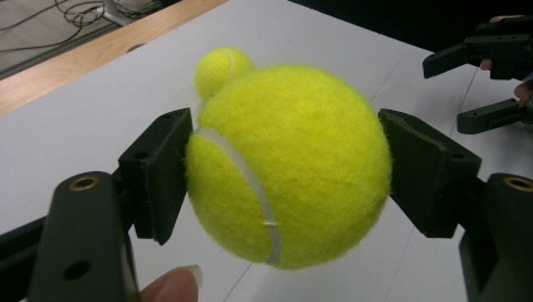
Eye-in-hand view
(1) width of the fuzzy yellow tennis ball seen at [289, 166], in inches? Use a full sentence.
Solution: The width across the fuzzy yellow tennis ball seen at [289, 166] works out to 3 in.
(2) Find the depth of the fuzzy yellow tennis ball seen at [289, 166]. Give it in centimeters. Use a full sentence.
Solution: In this image, the depth of the fuzzy yellow tennis ball seen at [289, 166] is roughly 8 cm.
